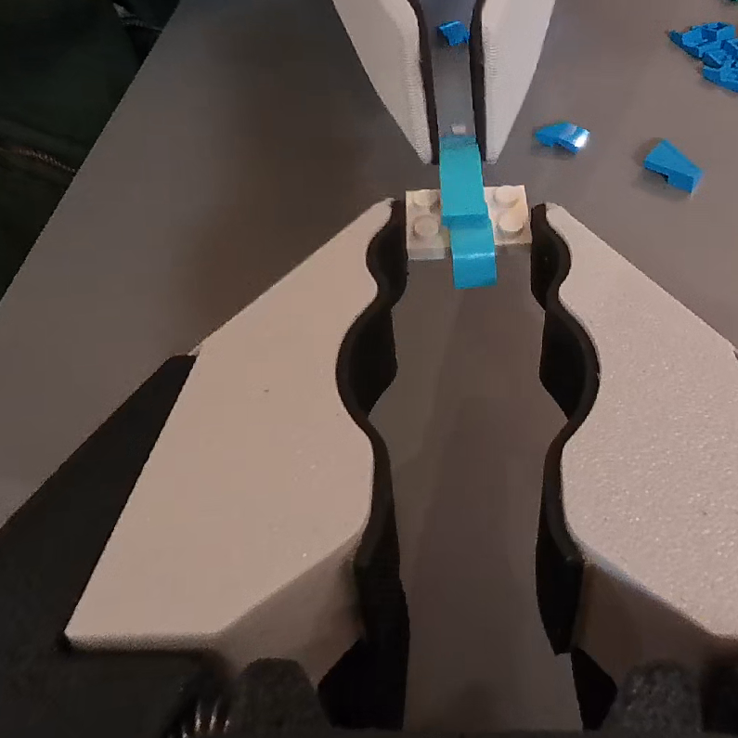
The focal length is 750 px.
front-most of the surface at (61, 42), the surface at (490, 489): surface at (490, 489)
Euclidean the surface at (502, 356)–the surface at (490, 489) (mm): 36
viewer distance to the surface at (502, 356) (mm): 194
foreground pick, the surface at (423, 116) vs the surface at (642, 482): surface at (642, 482)
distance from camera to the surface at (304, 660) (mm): 76
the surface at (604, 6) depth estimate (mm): 255
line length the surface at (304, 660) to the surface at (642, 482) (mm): 37
